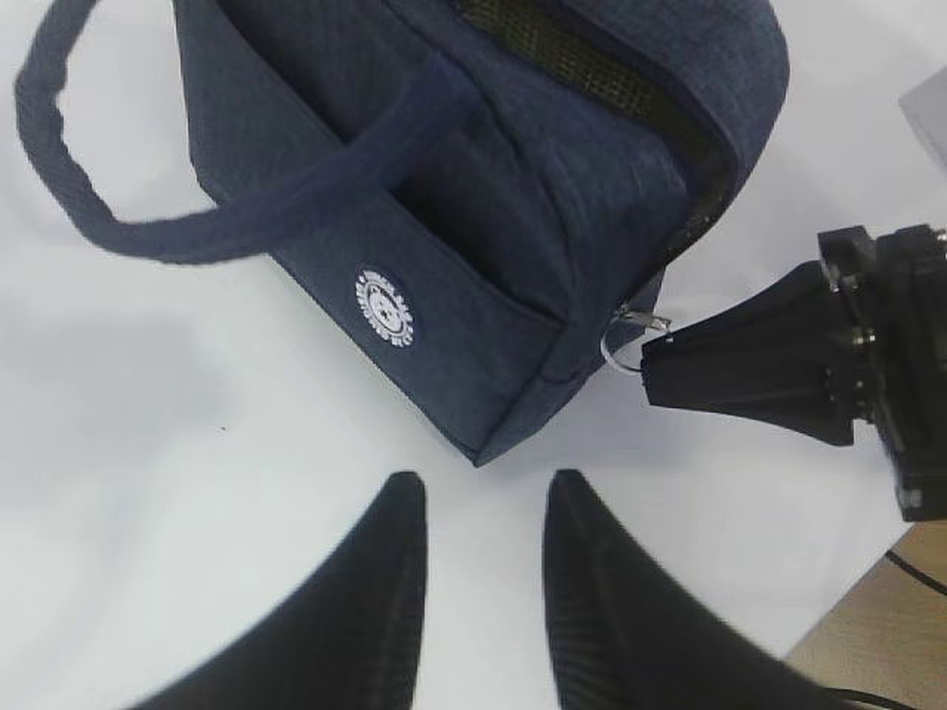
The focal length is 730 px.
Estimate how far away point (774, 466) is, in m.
0.363
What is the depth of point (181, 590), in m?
0.303
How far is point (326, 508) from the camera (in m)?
0.324
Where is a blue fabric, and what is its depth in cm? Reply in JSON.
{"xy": [508, 228], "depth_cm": 20.8}
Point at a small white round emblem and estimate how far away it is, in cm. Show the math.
Pixel: (386, 309)
Edge pixels: (360, 273), (409, 343)
Span in pixels = sqrt((409 - 360)^2 + (343 - 273)^2) = 85 px
Actual span ≈ 3.5 cm
Distance from the camera = focal length * actual span / span in pixels = 730 * 3.5 / 85 = 30.1 cm
